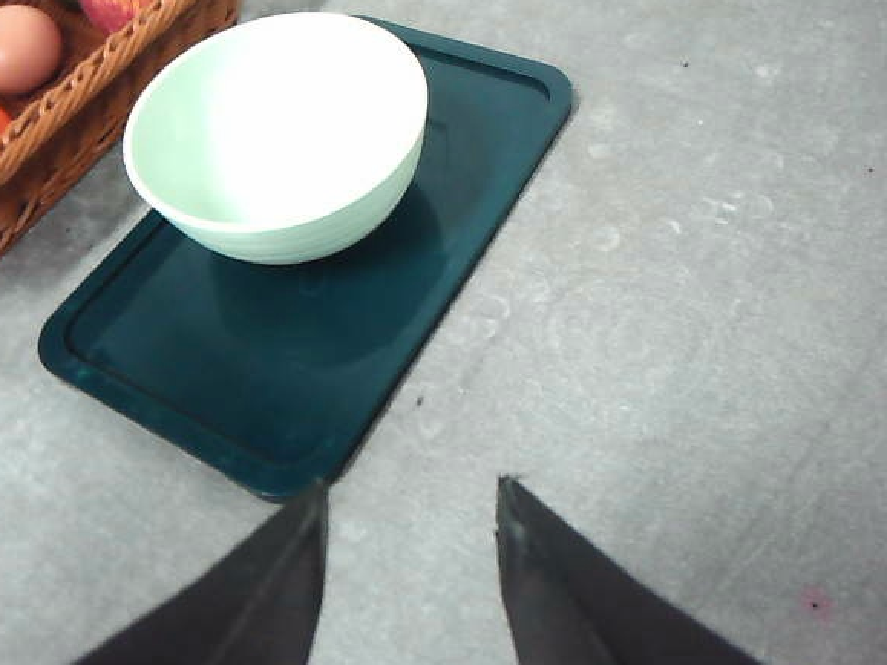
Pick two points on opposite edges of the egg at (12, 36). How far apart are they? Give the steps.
True size ≈ 5.0 cm
Endpoints: (12, 5), (12, 94)
Apparent size = 94 - 5 = 89 px
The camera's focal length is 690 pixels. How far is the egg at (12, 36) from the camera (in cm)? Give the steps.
Depth = focal length · true size / apparent size = 690 · 5.0 / 89 = 38.8 cm
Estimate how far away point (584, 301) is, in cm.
30.8
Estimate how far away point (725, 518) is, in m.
0.254
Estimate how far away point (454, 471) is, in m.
0.275
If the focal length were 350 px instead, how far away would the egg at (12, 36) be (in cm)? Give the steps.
Depth = focal length · true size / apparent size = 350 · 5.0 / 89 = 19.7 cm
